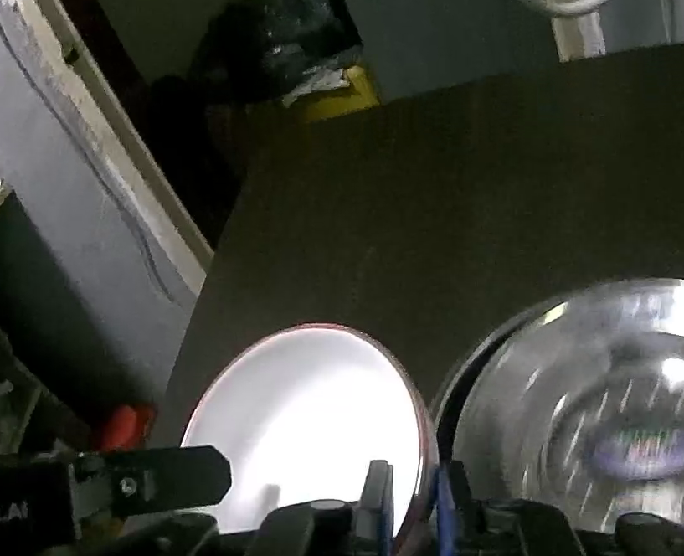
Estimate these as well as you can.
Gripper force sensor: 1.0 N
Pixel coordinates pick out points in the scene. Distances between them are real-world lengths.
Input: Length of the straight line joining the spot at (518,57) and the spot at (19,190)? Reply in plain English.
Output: A straight line from the spot at (518,57) to the spot at (19,190) would be 975 millimetres long.
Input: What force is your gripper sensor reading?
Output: 1.0 N
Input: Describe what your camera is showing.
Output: A dark tabletop holds a white bowl with a reddish rim beside a shiny round metal dish, with black gripper parts along the bottom edge and a grey wall to the left.
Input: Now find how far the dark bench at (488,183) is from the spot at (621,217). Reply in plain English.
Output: Between the spot at (621,217) and the dark bench at (488,183), the distance is 108 millimetres.
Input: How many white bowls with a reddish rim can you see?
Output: There is one white bowl with a reddish rim.
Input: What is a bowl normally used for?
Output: A bowl is normally used for holding or serving food.
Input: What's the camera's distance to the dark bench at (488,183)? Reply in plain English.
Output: The dark bench at (488,183) lies at roughly 438 millimetres from the camera.
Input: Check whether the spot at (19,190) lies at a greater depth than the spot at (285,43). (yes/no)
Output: No
